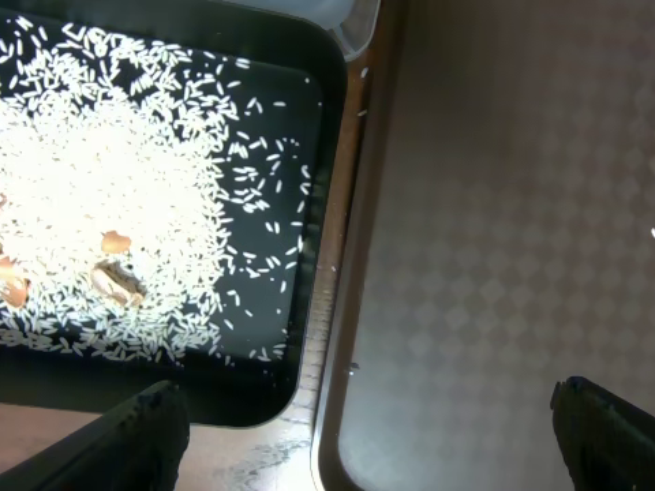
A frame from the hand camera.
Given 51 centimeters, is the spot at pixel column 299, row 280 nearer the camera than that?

yes

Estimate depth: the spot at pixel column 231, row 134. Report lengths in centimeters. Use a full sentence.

The spot at pixel column 231, row 134 lies at roughly 23.7 centimeters from the camera.

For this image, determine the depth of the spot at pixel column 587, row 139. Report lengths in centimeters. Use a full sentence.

From the lens, the spot at pixel column 587, row 139 is about 24.0 centimeters away.

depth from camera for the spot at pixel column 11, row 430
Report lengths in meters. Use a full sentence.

In camera coordinates, the spot at pixel column 11, row 430 has a depth of 0.248 meters.

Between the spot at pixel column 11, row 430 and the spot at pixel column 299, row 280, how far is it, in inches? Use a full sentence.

The distance separating the spot at pixel column 299, row 280 and the spot at pixel column 11, row 430 is roughly 6.7 inches.

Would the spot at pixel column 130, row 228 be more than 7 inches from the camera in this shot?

yes

